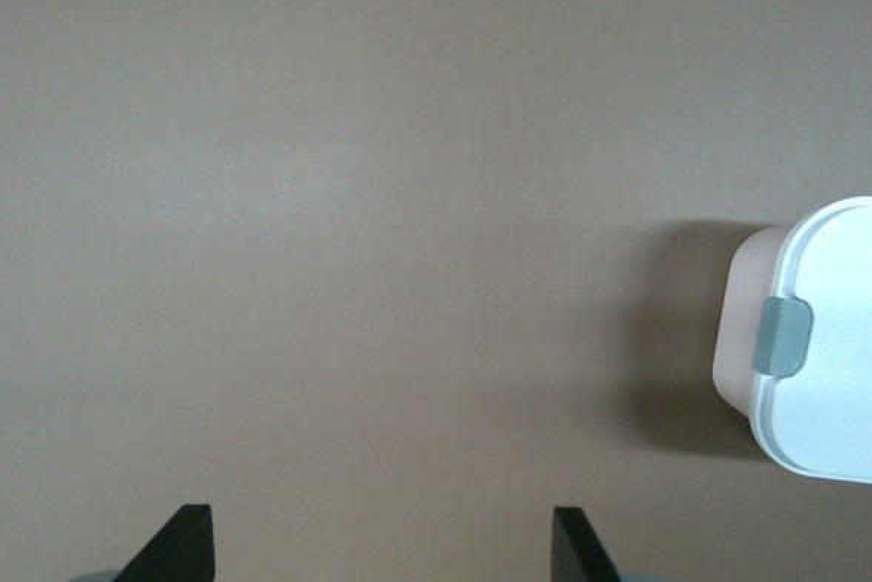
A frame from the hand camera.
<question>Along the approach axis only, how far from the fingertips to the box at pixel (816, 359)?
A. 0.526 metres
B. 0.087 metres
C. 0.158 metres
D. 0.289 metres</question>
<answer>D</answer>
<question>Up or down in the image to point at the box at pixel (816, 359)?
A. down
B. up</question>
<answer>B</answer>
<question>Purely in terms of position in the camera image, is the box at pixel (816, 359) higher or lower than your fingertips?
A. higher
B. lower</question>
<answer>A</answer>
